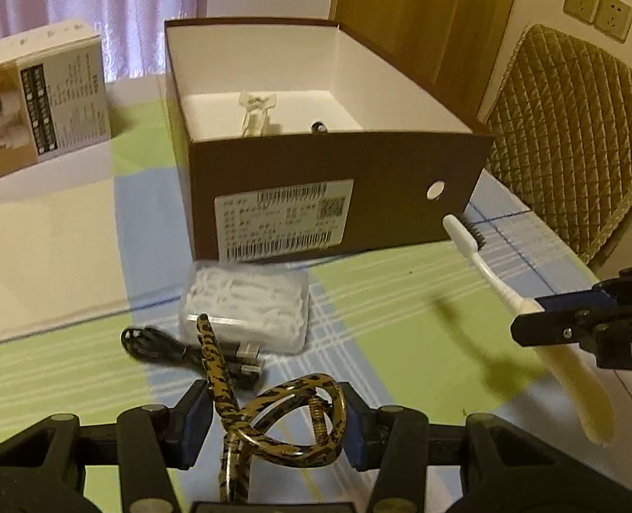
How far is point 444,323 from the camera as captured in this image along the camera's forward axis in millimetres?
321

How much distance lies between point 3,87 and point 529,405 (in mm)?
560

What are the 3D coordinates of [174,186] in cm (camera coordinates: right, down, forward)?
(-13.8, -7.1, 39.1)

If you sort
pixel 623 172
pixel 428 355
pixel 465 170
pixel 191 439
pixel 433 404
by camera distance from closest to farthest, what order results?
1. pixel 191 439
2. pixel 433 404
3. pixel 428 355
4. pixel 465 170
5. pixel 623 172

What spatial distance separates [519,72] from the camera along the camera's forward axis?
813 mm

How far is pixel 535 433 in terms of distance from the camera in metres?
0.26

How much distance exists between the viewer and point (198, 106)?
0.52 m

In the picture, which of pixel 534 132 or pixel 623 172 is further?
pixel 534 132

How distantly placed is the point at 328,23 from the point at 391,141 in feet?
1.15

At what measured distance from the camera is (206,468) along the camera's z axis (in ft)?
0.69

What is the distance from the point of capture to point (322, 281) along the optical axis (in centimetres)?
33.3

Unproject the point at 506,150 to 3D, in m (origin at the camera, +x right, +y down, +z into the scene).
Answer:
(0.460, -0.260, 0.904)

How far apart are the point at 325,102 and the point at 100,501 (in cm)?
55.5

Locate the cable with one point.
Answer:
(169, 348)

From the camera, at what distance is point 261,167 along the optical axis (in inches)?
10.42

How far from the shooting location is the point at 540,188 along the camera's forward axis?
2.767ft

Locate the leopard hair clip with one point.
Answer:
(281, 420)

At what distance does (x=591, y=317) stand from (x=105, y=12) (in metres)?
1.52

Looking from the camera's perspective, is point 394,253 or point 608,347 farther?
point 394,253
